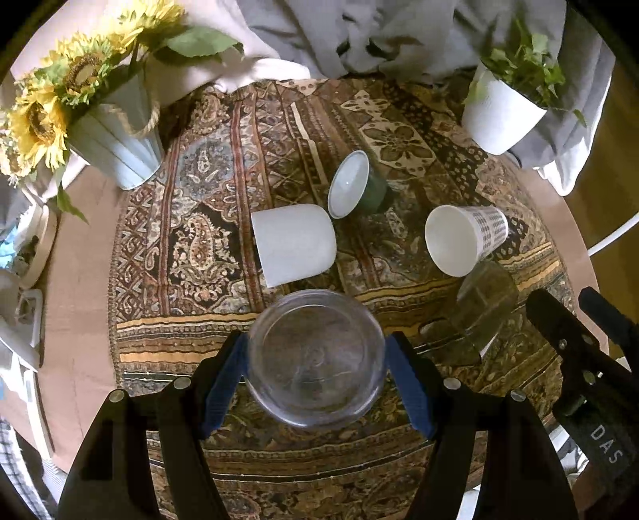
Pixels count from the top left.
The white cup at (296,243): how wide, in centimeters? Answer: I'd estimate 6.4 centimeters.
Measure the straight-line distance from the paper cup at (460,235) to the sunflower vase at (136,161). (in centimeters) Answer: Best guess: 40.6 centimeters.
Q: distance between the white cup at (296,243) and the patterned rug at (267,145), in centimeters? Answer: Just about 19.6 centimeters.
